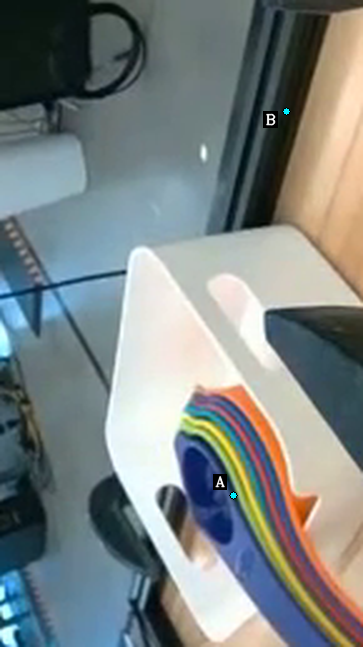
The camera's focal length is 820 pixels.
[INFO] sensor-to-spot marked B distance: 38.6 cm
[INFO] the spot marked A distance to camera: 38.8 cm
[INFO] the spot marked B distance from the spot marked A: 18.4 cm
